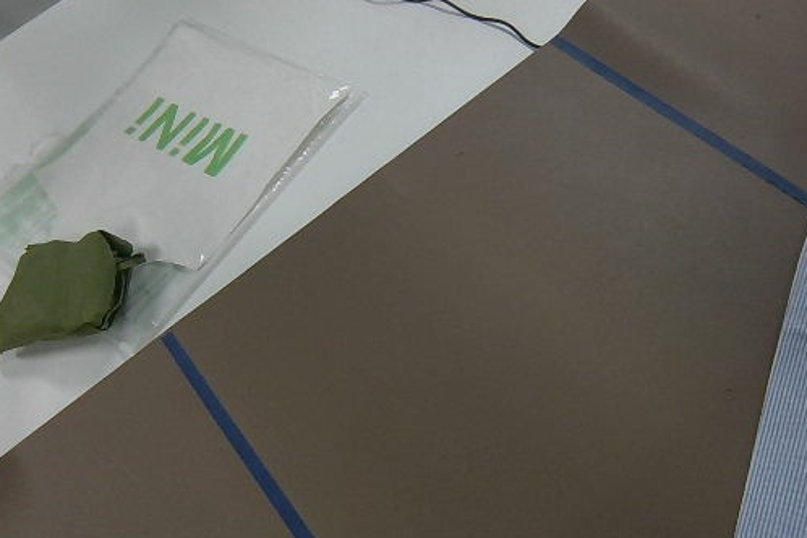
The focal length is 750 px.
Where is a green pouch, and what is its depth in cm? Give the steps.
Pixel: (67, 287)
Edges: (0, 302), (129, 274)
Apparent span = sqrt((129 - 0)**2 + (302 - 274)**2) = 132 px
True span ~ 12.8 cm
Distance = focal length * true span / apparent span = 750 * 12.8 / 132 = 72.7 cm
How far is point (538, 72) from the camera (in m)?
0.626
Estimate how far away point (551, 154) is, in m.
0.582
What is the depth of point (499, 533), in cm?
45.3
